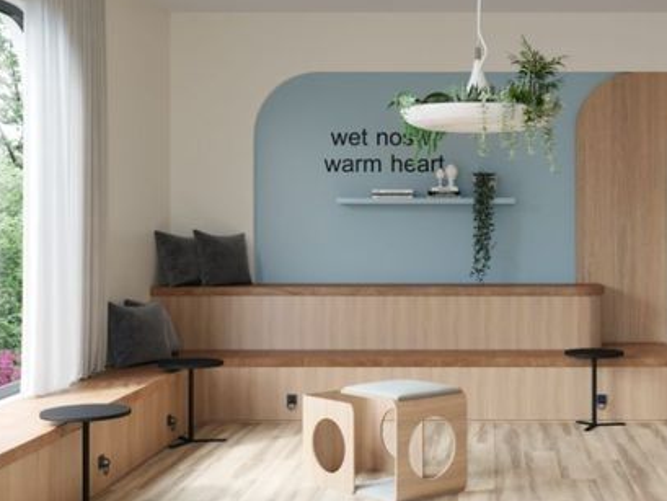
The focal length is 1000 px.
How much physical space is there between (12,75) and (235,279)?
8.32 ft

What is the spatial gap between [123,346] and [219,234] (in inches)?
66.7

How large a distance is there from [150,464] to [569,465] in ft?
7.62

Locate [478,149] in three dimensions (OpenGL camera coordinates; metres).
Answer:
(1.11, 0.77, -7.52)

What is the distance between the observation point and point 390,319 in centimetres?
717

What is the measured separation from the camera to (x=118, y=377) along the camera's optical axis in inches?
235

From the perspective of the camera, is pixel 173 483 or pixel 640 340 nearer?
pixel 173 483

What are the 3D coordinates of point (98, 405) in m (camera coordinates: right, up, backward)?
(-1.07, -0.71, -4.74)

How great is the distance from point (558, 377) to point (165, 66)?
12.2ft

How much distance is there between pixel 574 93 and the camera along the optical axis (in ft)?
24.5

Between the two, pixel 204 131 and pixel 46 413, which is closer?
pixel 46 413

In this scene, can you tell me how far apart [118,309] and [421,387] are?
2214 mm

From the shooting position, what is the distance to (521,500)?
4808mm

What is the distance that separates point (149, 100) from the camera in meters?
7.31

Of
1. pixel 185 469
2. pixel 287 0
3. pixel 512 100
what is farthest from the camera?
pixel 287 0

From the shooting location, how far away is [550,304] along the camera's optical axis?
6977 mm

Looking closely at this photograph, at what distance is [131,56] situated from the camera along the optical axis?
6953 mm

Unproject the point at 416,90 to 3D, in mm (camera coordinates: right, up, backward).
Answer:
(636, 1222, -7565)

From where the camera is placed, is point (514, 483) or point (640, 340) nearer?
point (514, 483)

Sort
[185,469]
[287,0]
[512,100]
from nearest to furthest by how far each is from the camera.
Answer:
[512,100]
[185,469]
[287,0]

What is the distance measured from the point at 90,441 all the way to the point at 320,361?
209 centimetres

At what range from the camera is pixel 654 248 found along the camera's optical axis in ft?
24.4

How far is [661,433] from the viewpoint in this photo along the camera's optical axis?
6.15 m
